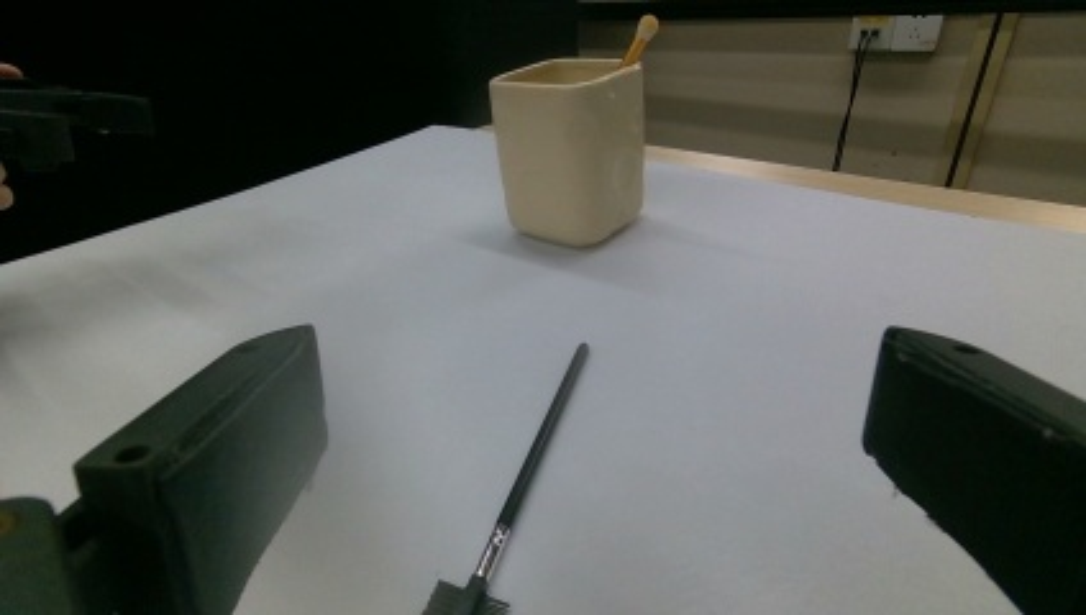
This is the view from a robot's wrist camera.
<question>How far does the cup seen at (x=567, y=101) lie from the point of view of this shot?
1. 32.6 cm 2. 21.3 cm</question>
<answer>1.</answer>
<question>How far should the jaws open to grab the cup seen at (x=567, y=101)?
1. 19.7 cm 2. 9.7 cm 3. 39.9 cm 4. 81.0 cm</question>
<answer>2.</answer>
